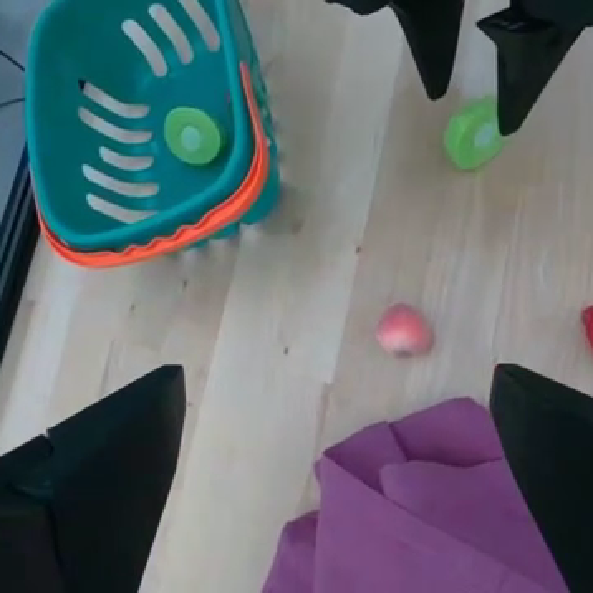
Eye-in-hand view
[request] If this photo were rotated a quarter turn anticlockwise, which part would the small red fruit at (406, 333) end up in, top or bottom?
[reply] Top
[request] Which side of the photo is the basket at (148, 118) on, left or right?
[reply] Left
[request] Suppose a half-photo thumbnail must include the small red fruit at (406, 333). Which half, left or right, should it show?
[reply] Right
